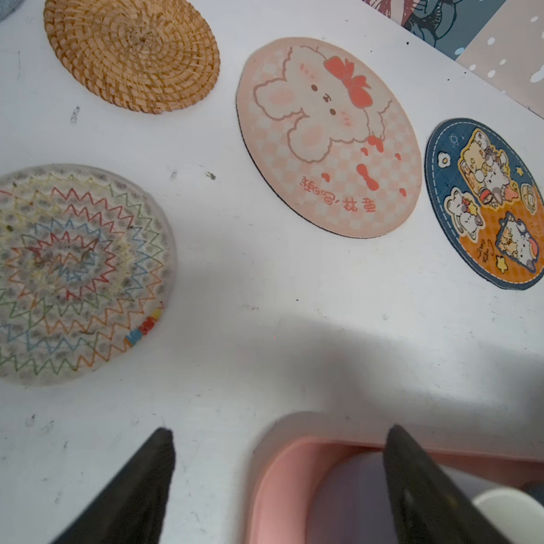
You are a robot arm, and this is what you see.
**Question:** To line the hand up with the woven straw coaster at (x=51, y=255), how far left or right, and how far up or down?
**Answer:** Slide 0.114 meters to the left and 0.023 meters up.

